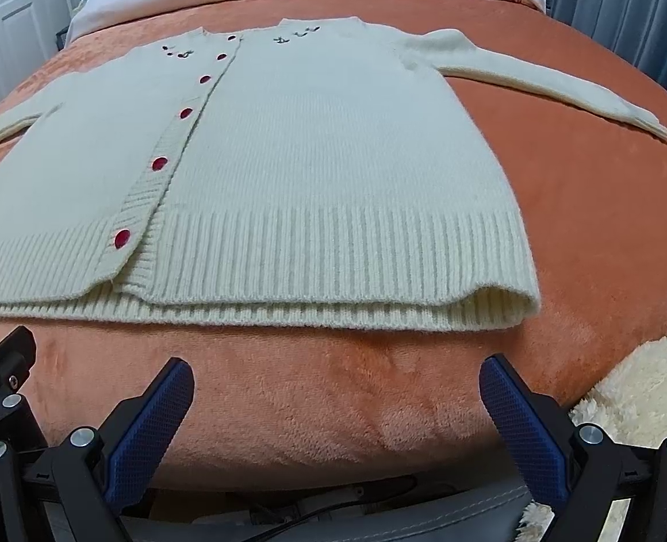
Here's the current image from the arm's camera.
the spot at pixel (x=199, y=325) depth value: 16 cm
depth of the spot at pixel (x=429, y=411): 15 cm
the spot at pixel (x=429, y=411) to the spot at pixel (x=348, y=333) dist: 5 cm
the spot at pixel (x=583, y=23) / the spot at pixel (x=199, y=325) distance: 202 cm
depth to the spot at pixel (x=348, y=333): 16 cm
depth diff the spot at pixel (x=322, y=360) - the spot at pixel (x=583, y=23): -95 cm
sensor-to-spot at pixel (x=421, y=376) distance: 16 cm
